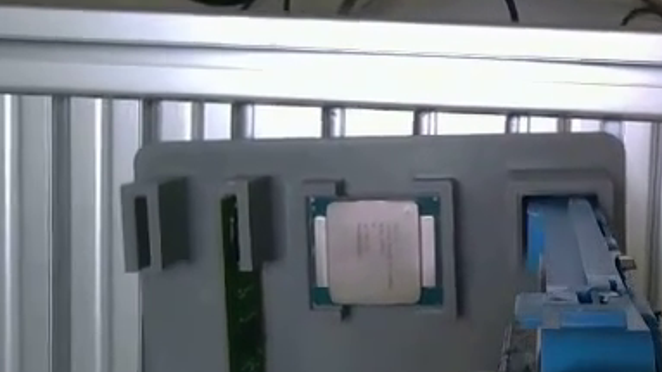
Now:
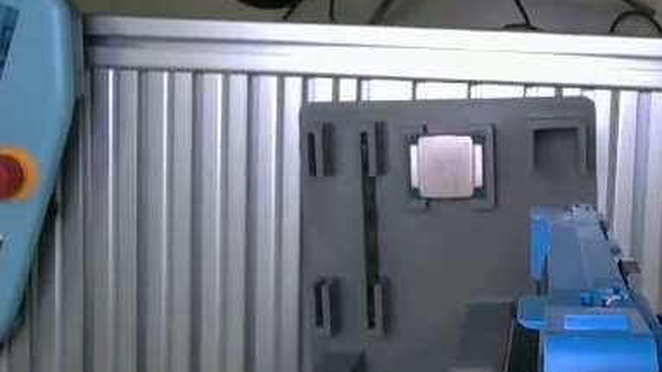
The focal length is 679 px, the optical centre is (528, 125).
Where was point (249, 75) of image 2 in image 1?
[58, 96]
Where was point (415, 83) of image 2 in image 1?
[328, 111]
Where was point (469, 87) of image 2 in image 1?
[416, 116]
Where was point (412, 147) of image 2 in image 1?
[317, 220]
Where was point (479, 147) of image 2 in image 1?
[430, 220]
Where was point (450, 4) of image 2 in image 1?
[430, 0]
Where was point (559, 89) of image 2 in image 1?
[563, 119]
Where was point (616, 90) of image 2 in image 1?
[656, 122]
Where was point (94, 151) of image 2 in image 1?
out of view
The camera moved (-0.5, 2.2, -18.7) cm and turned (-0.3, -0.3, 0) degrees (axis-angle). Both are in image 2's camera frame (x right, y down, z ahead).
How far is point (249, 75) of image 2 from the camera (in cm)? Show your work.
Match in image 1: (58, 96)
Lens distortion: small
With the camera's turn undone = (58, 96) rotated by (0.3, 0.3, 0) degrees = (63, 93)
Disparity in x = 63 - 249 = -186 px
Pixels from centre = 63 - 528 = -465 px
Depth = (focal length × move right - pixels from centre × move ahead) / disparity = (679 × (-0.5) - (-465) × (-18.7)) / (-186) = (-339.5 - 8695.5) / (-186) = -9035 / (-186) = 48.6 cm
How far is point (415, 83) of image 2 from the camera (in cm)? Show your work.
Match in image 1: (328, 111)
Lens distortion: small
With the camera's turn undone = (328, 111) rotated by (0.3, 0.3, 0) degrees = (332, 107)
Disparity in x = 332 - 415 = -83 px
Pixels from centre = 332 - 528 = -196 px
Depth = (focal length × move right - pixels from centre × move ahead) / disparity = (679 × (-0.5) - (-196) × (-18.7)) / (-83) = (-339.5 - 3665.2) / (-83) = -4004.7 / (-83) = 48.2 cm
